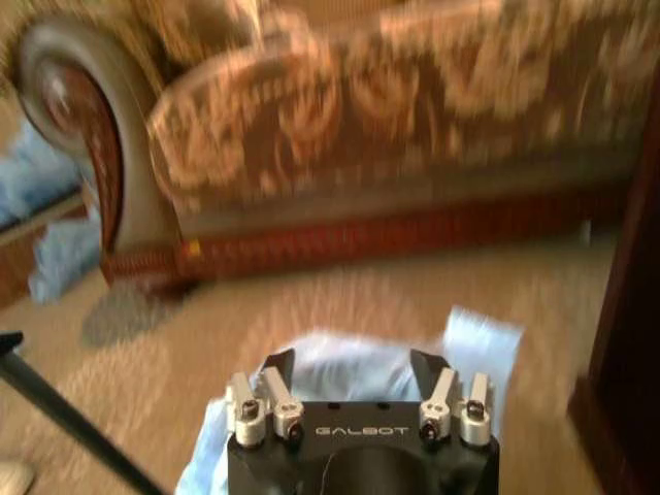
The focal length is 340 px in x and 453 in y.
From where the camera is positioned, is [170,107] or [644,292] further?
[170,107]

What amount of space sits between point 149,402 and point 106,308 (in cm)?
46.9

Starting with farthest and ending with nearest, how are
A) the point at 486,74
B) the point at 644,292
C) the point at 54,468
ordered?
the point at 54,468, the point at 486,74, the point at 644,292

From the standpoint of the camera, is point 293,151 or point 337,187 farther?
point 337,187

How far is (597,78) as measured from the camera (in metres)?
0.605

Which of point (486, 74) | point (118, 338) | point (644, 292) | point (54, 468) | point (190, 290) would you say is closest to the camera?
point (644, 292)

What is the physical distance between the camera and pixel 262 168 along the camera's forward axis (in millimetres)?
727

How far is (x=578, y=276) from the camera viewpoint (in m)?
0.808

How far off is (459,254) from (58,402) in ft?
2.912

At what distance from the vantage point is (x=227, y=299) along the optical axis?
1005 millimetres

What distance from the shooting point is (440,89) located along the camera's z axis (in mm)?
640

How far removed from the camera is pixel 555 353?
668mm

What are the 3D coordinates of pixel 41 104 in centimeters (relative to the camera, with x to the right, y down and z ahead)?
(-68.5, -26.2, 78.2)

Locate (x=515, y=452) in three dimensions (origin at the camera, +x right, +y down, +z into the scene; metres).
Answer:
(0.300, 0.246, 0.549)

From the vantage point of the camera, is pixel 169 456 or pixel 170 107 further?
pixel 170 107

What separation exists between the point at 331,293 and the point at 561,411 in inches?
21.70

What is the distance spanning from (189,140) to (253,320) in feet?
1.257

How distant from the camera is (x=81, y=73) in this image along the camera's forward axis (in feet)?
2.506

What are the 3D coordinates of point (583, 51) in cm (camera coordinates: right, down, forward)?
(44.8, -27.3, 59.7)

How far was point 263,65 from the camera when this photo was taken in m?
0.703

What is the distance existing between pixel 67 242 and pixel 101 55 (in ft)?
2.413

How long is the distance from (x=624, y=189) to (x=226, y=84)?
0.902m

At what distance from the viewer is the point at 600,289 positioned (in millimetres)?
765
